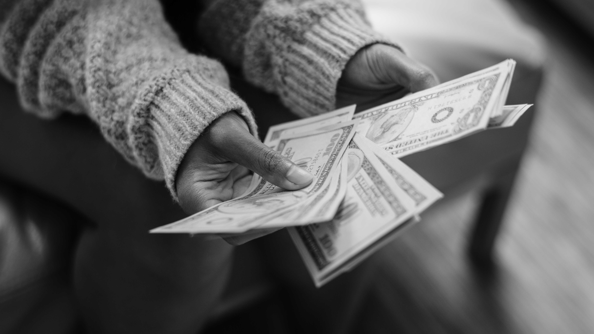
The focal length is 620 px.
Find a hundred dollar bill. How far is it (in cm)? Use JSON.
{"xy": [271, 195], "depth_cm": 37.6}
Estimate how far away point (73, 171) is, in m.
0.48
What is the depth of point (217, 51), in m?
0.53
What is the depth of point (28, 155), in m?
0.49
